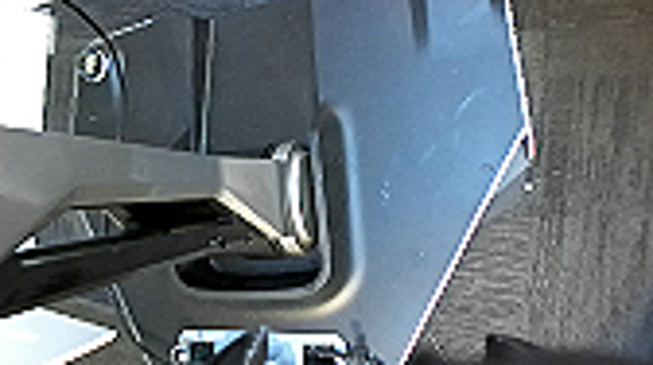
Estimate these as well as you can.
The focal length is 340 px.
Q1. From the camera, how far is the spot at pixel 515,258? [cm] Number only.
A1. 64.2

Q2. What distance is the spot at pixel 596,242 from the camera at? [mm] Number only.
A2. 605

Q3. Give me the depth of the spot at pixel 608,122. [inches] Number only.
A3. 23.6

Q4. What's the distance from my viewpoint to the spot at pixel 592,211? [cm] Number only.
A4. 60.7

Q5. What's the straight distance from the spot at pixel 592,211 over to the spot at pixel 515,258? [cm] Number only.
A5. 15.5

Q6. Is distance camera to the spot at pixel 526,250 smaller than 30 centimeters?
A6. No.

